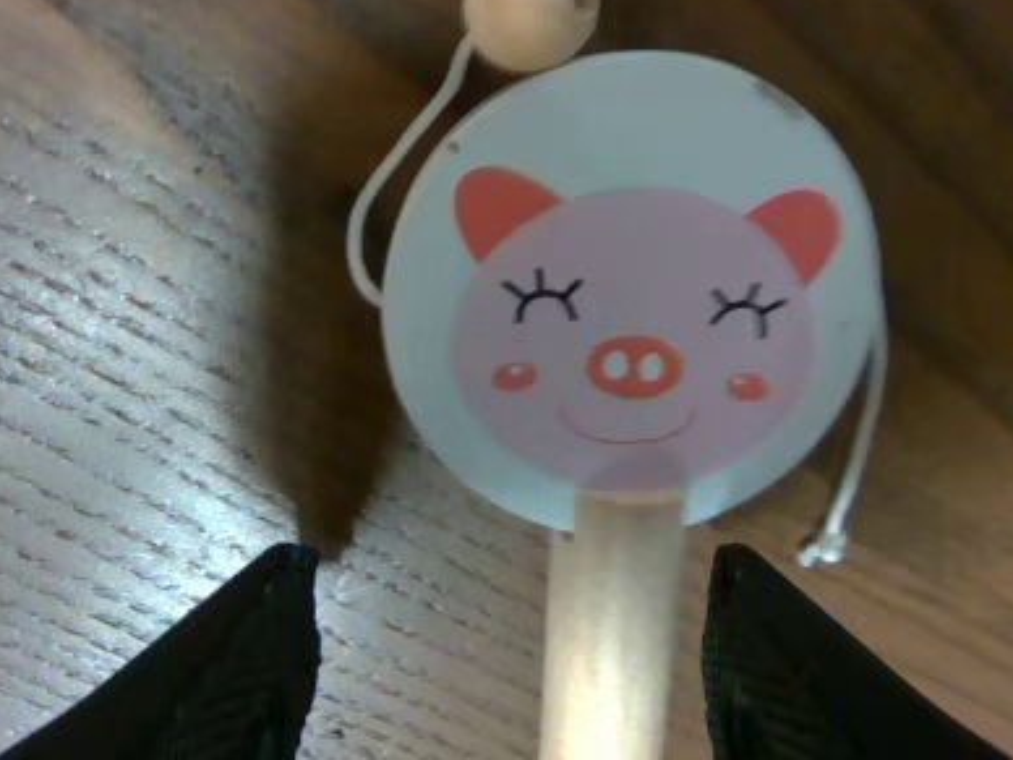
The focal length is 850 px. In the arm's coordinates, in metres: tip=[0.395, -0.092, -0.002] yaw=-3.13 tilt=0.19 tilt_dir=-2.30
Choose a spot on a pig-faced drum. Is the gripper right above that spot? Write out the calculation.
Pig-faced drum: at (627, 317)
Going straight down, the gripper lands at: (480, 544)
Gap right in the picture ≈ 0.013 m
Gap up in the picture ≈ 0.033 m
Picture right, in the arm's axes = (cos(yaw), sin(yaw)) = (cos(-3.13), sin(-3.13)) = (-1.000, -0.012)
Picture up, in the arm's axes = (-sin(yaw), cos(yaw)) = (0.012, -1.000)
Move = gap right × picture right + gap up × picture up = 0.013 × (-1.000, -0.012) + 0.033 × (0.012, -1.000) = (-0.013, -0.033) m
New position = tip + move = (0.395, -0.092) + (-0.013, -0.033) = (0.382, -0.125) m
Length of the move = √((-0.013)² + (-0.033)²) = 0.035 m
Lined up (within 0.02 m)? 0.035 ≥ 0.02, so no
